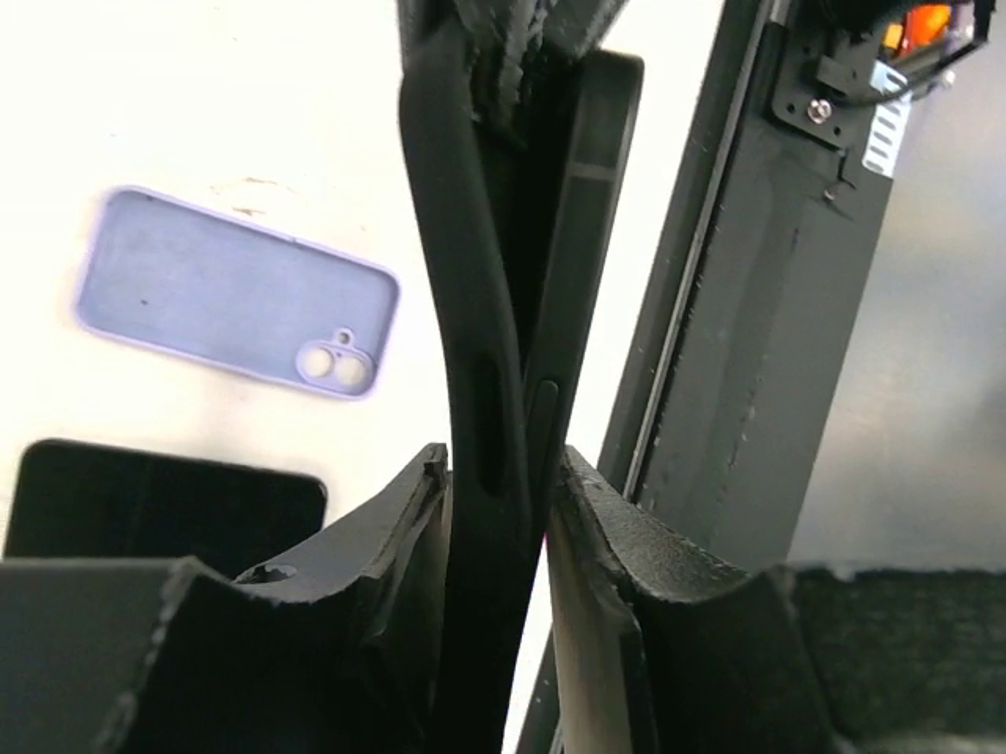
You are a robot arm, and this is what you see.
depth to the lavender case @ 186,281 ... 30.9 centimeters
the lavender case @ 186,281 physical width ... 7.5 centimeters
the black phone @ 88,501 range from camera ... 30.1 centimeters
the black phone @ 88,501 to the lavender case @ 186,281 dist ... 11.9 centimeters
